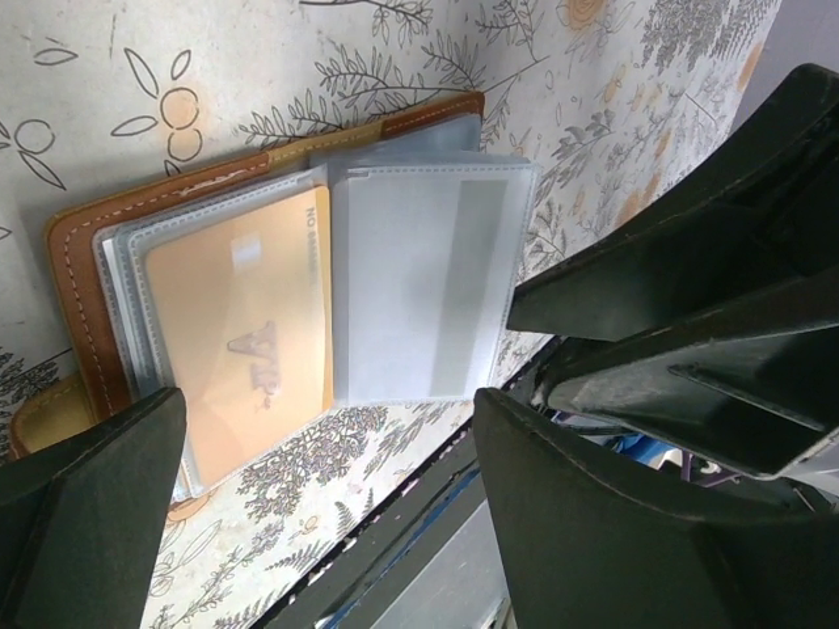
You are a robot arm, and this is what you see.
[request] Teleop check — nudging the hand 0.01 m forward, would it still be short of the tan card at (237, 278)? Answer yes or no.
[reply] Yes.
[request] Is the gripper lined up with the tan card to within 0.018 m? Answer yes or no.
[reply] No.
